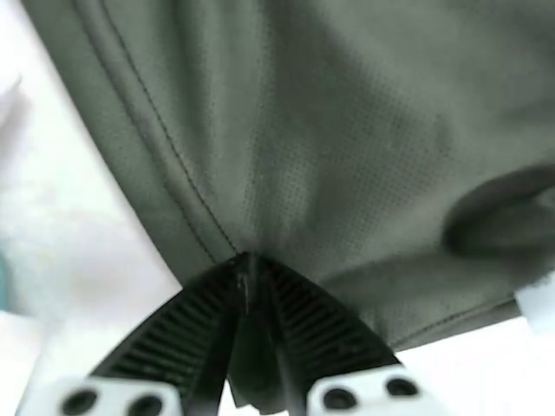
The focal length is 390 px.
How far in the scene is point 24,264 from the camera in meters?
0.124

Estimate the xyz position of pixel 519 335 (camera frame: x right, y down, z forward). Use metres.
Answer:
(0.079, 0.042, 0.128)

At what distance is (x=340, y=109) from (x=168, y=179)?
51mm

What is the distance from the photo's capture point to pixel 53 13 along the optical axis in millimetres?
100

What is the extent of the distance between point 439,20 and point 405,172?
38mm

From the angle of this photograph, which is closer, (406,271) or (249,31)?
(249,31)

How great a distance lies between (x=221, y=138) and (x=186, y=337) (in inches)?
2.04

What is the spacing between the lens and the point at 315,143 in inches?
4.25

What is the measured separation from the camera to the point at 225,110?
10.5cm

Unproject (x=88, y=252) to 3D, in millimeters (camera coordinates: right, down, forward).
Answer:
(-59, 14, 123)

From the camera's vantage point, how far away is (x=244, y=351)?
0.123 meters

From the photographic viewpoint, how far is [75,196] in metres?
0.116

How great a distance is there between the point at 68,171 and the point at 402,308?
107 mm

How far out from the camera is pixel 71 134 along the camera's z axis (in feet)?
0.363

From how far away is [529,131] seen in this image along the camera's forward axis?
10.6 centimetres

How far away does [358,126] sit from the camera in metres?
0.104

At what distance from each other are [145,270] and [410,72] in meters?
0.096

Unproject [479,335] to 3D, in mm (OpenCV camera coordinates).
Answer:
(66, 42, 128)
